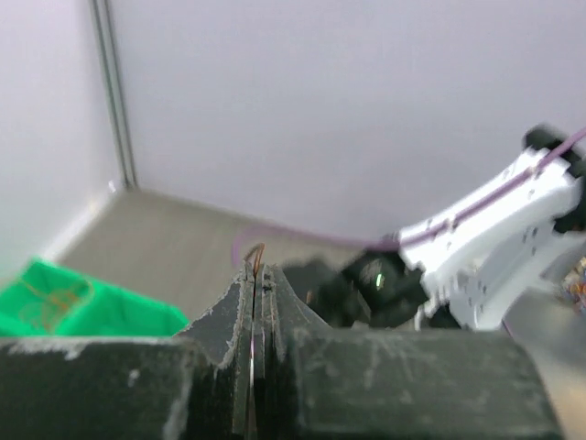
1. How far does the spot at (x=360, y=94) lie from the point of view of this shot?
About 75.6 cm.
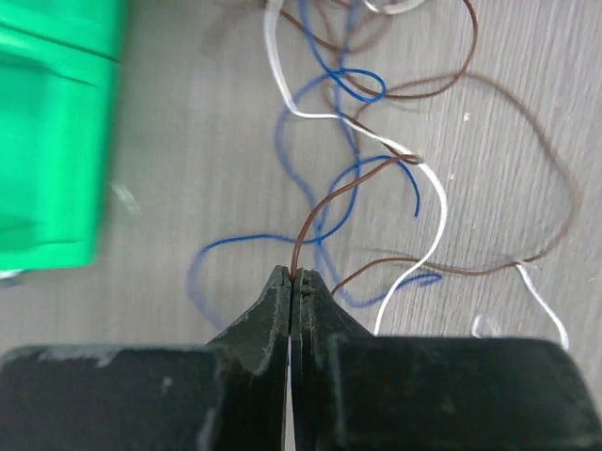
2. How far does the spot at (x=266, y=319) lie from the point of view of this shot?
About 9.4 cm.
